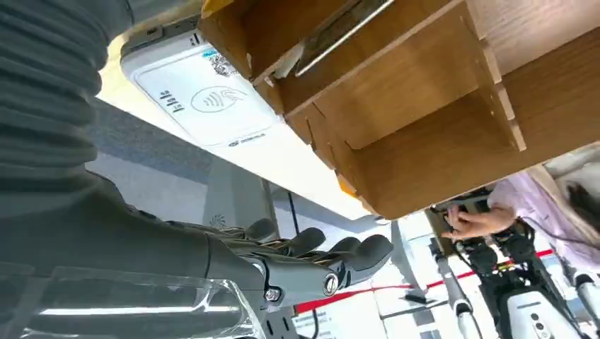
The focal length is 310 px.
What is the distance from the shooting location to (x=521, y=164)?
0.176 meters

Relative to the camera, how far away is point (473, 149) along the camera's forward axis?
0.636ft

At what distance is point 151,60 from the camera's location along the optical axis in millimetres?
189

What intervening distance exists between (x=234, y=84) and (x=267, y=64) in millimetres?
81

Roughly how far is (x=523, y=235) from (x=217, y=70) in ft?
6.175

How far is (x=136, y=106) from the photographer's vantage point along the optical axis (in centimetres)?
25.2

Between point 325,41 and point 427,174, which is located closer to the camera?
point 325,41

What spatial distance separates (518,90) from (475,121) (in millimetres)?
30

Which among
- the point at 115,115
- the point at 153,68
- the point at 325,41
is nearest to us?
the point at 325,41

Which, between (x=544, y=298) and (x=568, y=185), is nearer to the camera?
(x=568, y=185)

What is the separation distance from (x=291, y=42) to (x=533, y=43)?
0.149 meters

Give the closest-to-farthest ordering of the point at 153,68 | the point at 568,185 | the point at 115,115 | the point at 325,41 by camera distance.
1. the point at 325,41
2. the point at 153,68
3. the point at 568,185
4. the point at 115,115

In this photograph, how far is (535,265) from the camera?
5.137 ft

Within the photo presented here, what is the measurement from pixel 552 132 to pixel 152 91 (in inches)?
9.78

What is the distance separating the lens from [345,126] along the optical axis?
0.223 meters

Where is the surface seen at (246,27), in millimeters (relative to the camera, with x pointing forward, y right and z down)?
(162, -29, -76)

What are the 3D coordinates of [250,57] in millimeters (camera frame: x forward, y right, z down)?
(154, -25, -57)

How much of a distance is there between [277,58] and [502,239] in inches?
75.27

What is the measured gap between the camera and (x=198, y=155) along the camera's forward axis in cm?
165.2

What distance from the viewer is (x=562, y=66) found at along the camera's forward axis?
0.582 ft

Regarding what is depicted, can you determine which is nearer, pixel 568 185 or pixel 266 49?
pixel 266 49

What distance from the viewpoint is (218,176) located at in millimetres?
1289

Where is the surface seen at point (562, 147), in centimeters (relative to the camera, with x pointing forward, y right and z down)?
(16.5, 14.3, -1.3)
